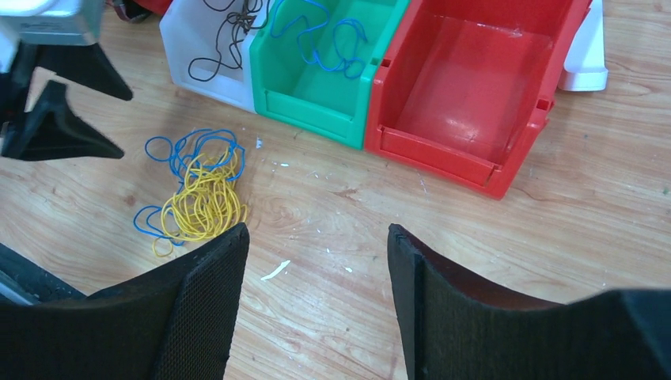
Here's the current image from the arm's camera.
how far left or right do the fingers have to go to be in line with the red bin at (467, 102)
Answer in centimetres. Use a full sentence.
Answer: Compared with the fingertips, the red bin at (467, 102) sits off to the side by 13.1 cm to the right.
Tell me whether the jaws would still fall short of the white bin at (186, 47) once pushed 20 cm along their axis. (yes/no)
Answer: Yes
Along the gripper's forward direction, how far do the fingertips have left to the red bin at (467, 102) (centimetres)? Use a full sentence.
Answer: Measured along the approach axis, the fingertips are short of the red bin at (467, 102) by 18.4 cm.
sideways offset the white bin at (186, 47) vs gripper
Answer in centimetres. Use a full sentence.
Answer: In the left-right direction, the white bin at (186, 47) is displaced from the claw by 15.6 cm to the left.
